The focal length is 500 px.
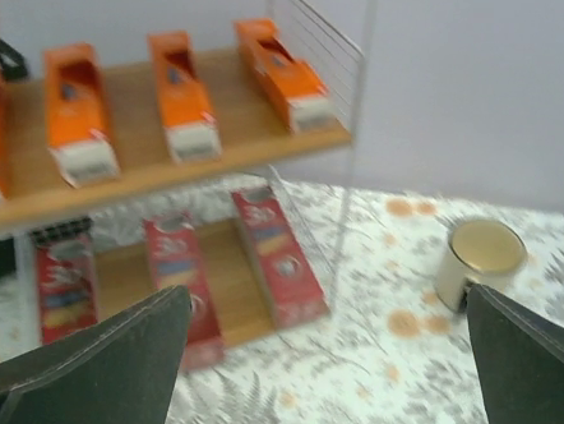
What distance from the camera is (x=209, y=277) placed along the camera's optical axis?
0.608m

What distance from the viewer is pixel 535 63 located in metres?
0.596

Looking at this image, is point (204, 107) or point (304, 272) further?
point (304, 272)

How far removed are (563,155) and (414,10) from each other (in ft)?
0.968

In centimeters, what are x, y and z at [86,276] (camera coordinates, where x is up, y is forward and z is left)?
(-7.0, 56.0, 21.0)

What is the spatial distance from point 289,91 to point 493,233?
32.1 cm

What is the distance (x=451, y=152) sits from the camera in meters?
0.703

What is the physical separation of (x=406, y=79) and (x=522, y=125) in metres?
0.172

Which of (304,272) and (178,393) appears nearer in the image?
(178,393)

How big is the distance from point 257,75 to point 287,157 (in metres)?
0.108

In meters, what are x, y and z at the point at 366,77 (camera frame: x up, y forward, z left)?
(0.175, 0.651, -0.111)

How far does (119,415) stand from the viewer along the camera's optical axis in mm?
103

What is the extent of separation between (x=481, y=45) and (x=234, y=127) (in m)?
0.360

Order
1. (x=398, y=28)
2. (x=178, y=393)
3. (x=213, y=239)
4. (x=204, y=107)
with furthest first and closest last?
(x=213, y=239), (x=398, y=28), (x=178, y=393), (x=204, y=107)

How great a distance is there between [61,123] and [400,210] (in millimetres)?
486

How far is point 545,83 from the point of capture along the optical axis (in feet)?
1.999

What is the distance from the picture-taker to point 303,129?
15.97 inches

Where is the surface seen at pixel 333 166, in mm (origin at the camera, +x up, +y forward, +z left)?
(67, 750, -78)

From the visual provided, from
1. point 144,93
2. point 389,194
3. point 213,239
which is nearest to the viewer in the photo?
point 144,93

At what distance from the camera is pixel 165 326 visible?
0.430 ft

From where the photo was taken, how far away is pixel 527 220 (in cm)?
70.7

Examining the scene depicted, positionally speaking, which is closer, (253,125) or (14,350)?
(253,125)

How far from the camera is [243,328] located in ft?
1.826
